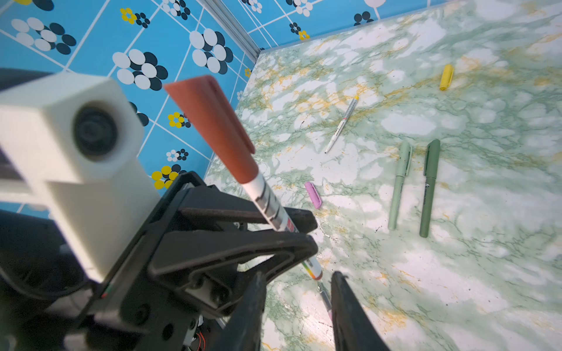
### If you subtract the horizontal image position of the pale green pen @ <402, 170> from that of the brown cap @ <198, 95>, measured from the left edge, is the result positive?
no

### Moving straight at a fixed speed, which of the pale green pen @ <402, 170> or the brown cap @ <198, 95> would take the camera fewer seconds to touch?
the brown cap

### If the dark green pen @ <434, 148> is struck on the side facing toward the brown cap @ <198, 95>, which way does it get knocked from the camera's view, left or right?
right

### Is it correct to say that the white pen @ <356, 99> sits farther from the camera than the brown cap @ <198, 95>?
yes

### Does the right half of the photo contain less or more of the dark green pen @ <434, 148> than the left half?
more

